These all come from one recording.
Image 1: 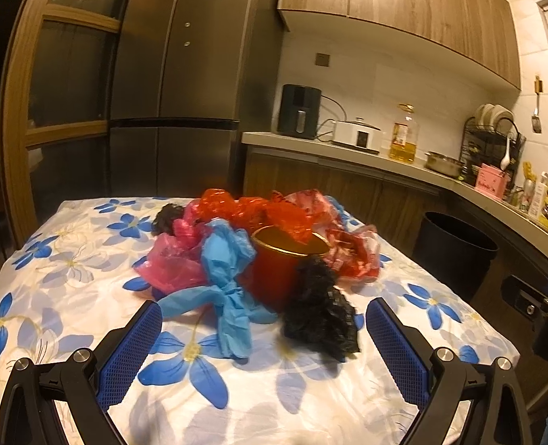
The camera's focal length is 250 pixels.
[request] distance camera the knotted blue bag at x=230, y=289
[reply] About 0.221 m.
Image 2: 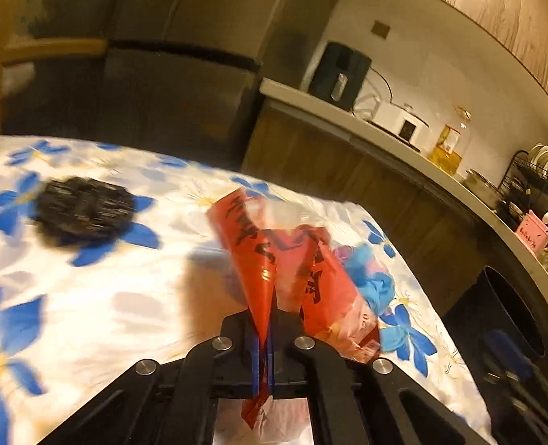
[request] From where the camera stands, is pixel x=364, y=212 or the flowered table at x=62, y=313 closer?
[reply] It's the flowered table at x=62, y=313.
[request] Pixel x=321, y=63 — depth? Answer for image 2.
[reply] Estimated at 0.924 m.
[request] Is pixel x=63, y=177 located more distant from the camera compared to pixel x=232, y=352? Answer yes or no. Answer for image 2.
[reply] Yes.
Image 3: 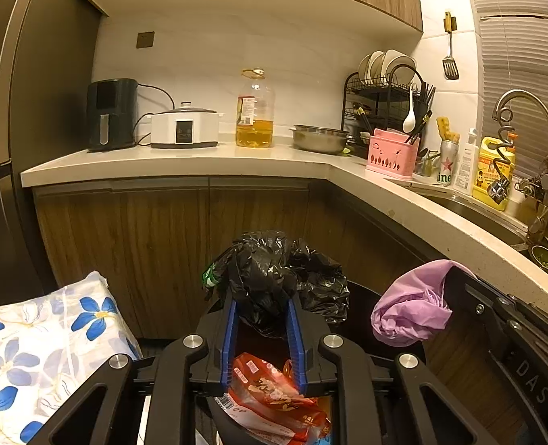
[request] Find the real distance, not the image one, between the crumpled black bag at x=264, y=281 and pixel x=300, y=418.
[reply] My estimate is 0.223 m.
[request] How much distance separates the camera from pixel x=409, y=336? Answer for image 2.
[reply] Close to 0.228 m.
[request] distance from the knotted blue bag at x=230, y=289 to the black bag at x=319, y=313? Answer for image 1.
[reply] It comes to 0.088 m.
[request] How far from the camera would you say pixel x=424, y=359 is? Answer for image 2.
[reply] Depth: 0.203 m.
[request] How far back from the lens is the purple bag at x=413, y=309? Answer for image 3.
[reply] It's 0.119 m away.
